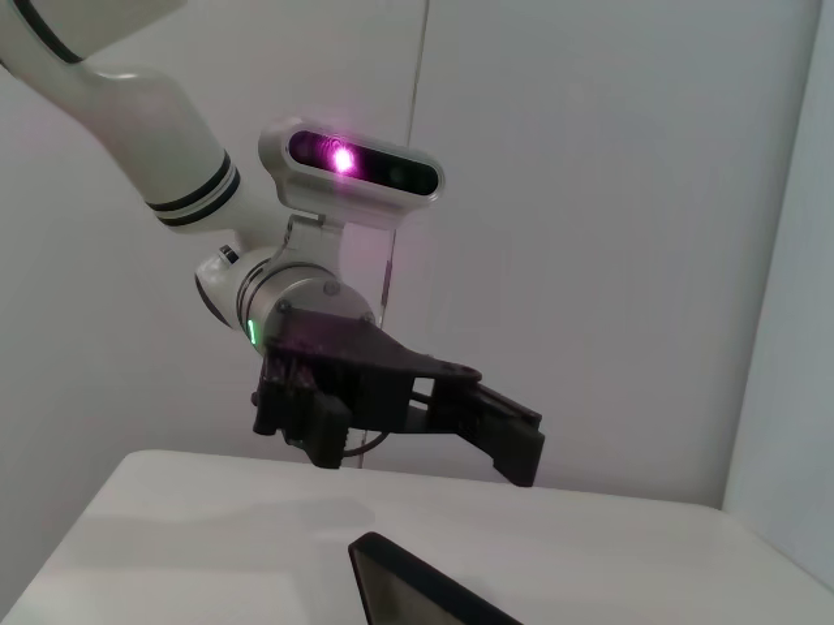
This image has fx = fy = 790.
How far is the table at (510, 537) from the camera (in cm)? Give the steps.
Actual size: about 59.3 cm
Edges: (65, 537), (756, 537)
Size in pixels = 756 - 65 = 691 px
Distance from the camera = focal length * actual size / size in pixels = 790 * 59.3 / 691 = 67.8 cm
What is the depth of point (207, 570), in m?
0.52
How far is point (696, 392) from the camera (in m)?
0.80
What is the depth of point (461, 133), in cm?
71.9
